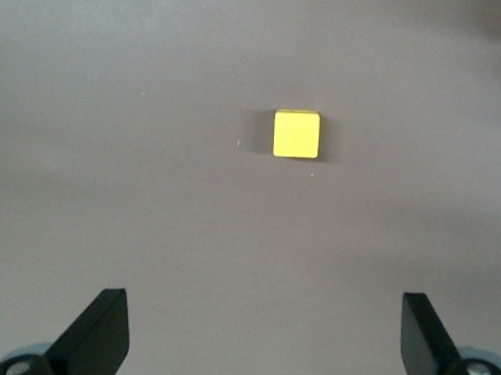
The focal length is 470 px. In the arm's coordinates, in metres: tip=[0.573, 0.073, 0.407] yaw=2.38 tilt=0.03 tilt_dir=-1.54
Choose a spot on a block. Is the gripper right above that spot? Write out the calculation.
Block: at (298, 135)
Where the gripper would land: (295, 158)
Gap right in the image ≈ 0.004 m
Gap up in the image ≈ 0.025 m
Image right, in the arm's axes = (cos(yaw), sin(yaw)) = (cos(2.38), sin(2.38)) = (-0.724, 0.690)
Image up, in the arm's axes = (-sin(yaw), cos(yaw)) = (-0.690, -0.724)
Move = gap right * image right + gap up * image up = 0.004 * (-0.724, 0.690) + 0.025 * (-0.690, -0.724) = (-0.020, -0.015) m
Goal = tip + move = (0.573, 0.073) + (-0.020, -0.015) = (0.553, 0.058) m
Length of the move = sqrt((-0.020)^2 + (-0.015)^2) = 0.025 m
Lined up (within 0.02 m)? 0.025 >= 0.02, so no
